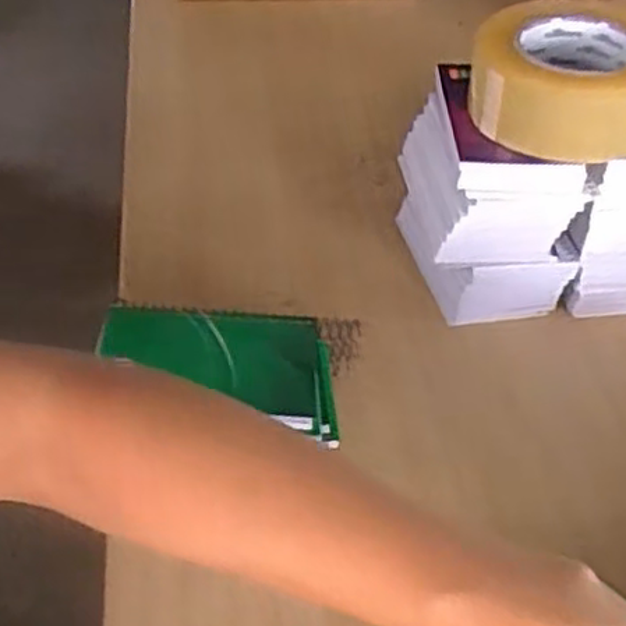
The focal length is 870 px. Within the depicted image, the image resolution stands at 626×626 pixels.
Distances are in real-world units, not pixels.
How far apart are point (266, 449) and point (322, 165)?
48.9cm

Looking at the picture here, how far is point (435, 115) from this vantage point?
2.250 ft

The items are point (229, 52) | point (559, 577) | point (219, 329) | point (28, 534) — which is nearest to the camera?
point (559, 577)

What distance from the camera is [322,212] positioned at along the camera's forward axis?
74.1cm

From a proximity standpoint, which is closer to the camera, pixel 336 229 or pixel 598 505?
pixel 598 505

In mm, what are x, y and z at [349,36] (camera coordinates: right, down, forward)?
(42, -326, 1018)

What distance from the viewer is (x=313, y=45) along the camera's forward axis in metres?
1.001

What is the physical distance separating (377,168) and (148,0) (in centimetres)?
49.4

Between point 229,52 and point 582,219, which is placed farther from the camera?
point 229,52

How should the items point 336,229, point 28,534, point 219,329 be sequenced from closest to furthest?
point 219,329 → point 336,229 → point 28,534

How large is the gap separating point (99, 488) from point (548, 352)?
42.5 centimetres

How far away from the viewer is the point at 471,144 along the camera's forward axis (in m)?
0.609

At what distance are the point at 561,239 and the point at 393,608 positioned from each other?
390mm

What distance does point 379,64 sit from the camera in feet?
3.278

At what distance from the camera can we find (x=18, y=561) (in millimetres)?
1358

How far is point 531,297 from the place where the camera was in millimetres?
676

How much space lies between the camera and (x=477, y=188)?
59.1 centimetres

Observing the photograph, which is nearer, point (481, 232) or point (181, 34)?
point (481, 232)

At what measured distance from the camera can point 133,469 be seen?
0.321m

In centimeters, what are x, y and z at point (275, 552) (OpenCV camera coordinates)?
(-1.4, 8.5, 31.7)

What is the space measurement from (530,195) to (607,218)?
0.068m

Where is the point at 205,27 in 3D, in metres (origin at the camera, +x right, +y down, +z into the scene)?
(-0.127, -0.338, 1.005)

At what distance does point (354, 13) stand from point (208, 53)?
25.3 cm
